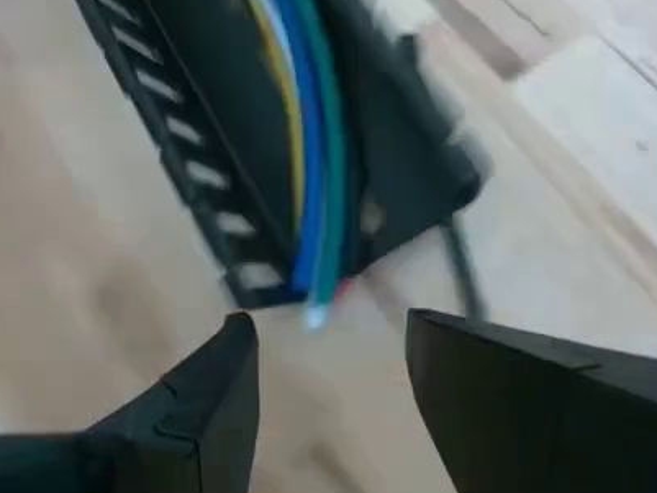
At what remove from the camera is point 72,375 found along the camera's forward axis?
0.449 feet

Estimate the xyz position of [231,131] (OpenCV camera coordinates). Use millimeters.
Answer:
(-28, -33, 150)

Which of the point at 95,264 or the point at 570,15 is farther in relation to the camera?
the point at 570,15

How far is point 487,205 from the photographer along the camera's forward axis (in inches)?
5.99

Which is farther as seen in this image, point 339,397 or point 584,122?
point 584,122

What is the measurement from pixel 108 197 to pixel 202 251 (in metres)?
0.03

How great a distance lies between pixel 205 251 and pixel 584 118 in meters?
0.12

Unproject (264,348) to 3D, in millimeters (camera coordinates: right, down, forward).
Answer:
(-17, 27, 141)

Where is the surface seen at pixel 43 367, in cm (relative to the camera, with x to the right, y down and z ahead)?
(-7.7, 3.3, 13.7)

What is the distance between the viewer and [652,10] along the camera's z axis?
169 mm

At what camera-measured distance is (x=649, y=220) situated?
0.501 feet

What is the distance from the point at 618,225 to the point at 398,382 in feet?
0.25

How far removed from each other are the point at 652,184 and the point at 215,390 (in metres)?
0.14

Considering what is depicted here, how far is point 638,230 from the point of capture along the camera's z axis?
0.15 metres

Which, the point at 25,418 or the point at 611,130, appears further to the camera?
the point at 611,130

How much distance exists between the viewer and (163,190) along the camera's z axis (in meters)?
0.15

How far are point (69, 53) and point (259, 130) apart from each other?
0.07 m

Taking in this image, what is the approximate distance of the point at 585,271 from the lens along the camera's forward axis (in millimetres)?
149

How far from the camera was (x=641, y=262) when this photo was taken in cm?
15.0

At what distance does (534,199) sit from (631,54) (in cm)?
5.6

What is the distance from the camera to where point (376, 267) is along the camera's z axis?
0.15 metres
